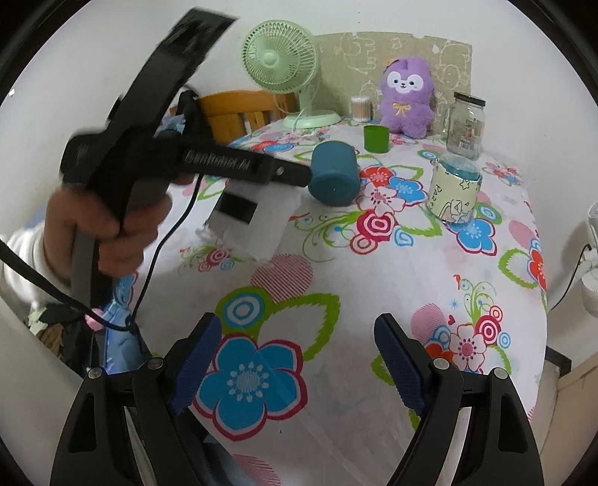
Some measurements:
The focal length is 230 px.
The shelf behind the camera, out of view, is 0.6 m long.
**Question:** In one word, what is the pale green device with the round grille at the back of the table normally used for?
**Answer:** Cooling

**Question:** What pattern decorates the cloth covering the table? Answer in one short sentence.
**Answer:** The cloth has a colorful floral pattern on a white background.

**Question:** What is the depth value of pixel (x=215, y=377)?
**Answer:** 159 mm.

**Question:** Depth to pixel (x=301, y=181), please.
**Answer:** 176 mm.

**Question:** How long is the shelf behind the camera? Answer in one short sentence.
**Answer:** The shelf is 0.6 m long.

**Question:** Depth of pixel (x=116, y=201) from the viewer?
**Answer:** 92 mm.

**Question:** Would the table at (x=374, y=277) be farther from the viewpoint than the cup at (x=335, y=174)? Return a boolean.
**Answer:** False

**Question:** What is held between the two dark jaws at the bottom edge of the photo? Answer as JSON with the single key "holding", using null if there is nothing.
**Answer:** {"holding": null}

